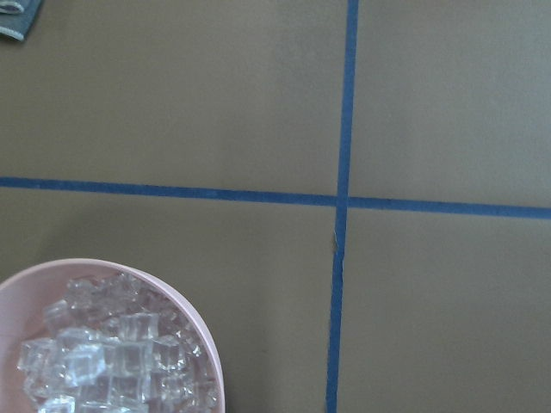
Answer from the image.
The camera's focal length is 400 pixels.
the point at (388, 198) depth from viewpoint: 36.2 cm
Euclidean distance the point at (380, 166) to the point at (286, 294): 14.6 cm
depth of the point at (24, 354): 32.6 cm
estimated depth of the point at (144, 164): 37.8 cm
